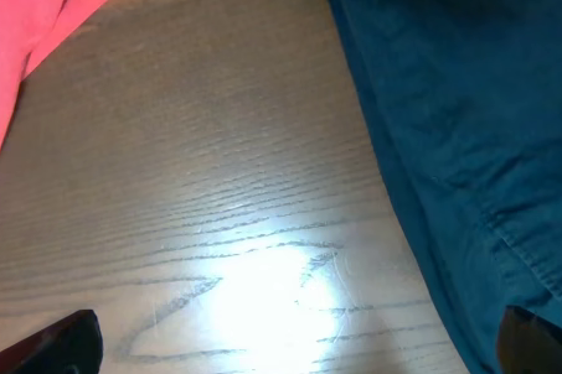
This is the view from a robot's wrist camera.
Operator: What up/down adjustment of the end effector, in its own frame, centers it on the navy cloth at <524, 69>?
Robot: Up by 1.6 in
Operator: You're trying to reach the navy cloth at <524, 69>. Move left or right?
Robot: Right
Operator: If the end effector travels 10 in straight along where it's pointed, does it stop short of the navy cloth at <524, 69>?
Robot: No
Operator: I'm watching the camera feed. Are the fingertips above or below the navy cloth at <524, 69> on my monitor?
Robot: Below
